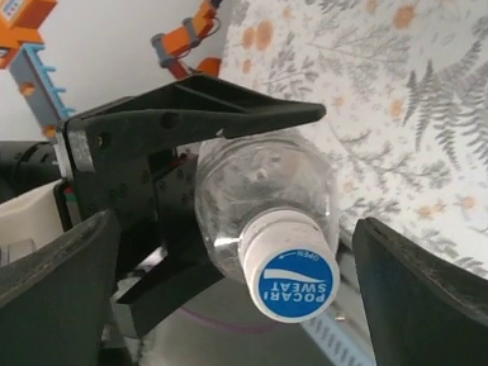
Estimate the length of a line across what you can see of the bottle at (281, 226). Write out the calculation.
True span ≈ 5.7 cm
Endpoints: (202, 231), (337, 223)
Span in pixels = √((337 − 202)² + (231 − 223)²) = 135 px
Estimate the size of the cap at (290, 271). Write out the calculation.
True span ≈ 3.8 cm
Endpoints: (271, 212), (307, 319)
Span in pixels = √((307 − 271)² + (319 − 212)²) = 113 px
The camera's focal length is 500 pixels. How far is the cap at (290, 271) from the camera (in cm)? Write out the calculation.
Depth = focal length × true span ÷ span in pixels = 500 × 3.8 ÷ 113 = 16.8 cm
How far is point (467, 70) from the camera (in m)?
0.385
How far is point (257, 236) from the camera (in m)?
0.168
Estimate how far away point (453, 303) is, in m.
0.082
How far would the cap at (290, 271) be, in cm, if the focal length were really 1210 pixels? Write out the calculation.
Depth = focal length × true span ÷ span in pixels = 1210 × 3.8 ÷ 113 = 40.7 cm
